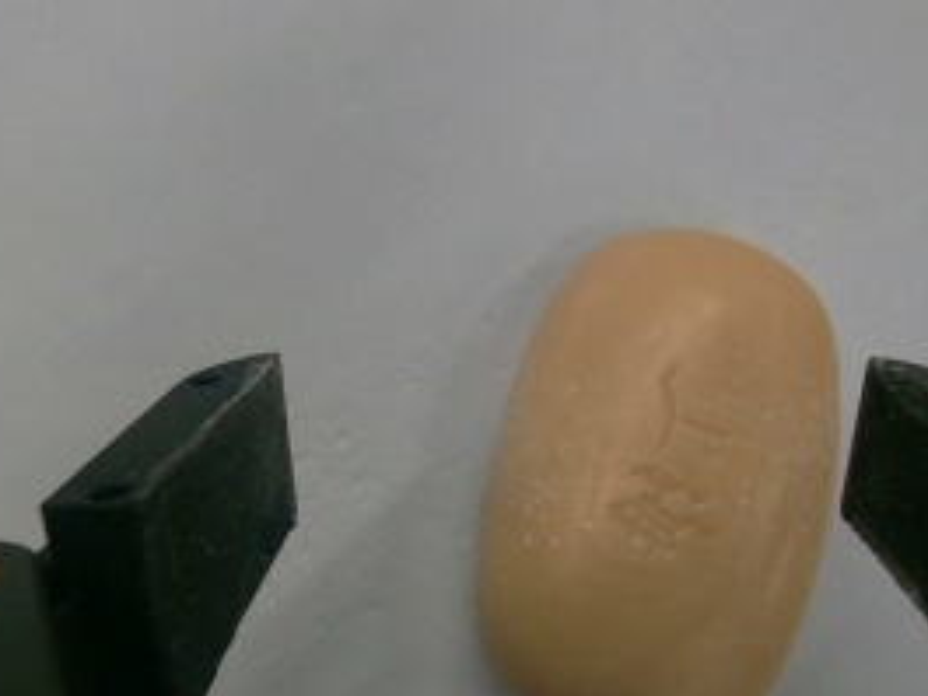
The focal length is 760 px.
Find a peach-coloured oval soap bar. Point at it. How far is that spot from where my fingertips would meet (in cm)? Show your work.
Where the fingertips would meet: at (555, 387), depth ≈ 10.8 cm
Peach-coloured oval soap bar: at (663, 512), depth ≈ 12.3 cm
Forward = object depth − fingertip depth = 12.3 − 10.8 = 1.5 cm
Right of the fingertips ≈ 1.8 cm
Down from the fingertips ≈ 2.0 cm
Straight-line distance = √(forward² + right² + down²) = √(1.5² + 1.8² + 2.0²) = 3.1 cm
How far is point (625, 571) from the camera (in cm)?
12.2
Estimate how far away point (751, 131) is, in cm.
16.5
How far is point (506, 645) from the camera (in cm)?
12.7
